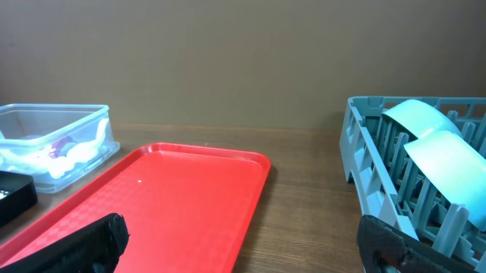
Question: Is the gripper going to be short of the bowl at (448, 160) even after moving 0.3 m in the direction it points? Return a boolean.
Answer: false

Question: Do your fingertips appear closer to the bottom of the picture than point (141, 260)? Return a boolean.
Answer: false

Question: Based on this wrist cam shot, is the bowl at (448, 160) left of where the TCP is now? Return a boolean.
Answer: false

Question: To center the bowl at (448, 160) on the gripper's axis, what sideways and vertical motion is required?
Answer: 0.216 m right / 0.058 m down

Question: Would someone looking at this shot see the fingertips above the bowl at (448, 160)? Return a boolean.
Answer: false

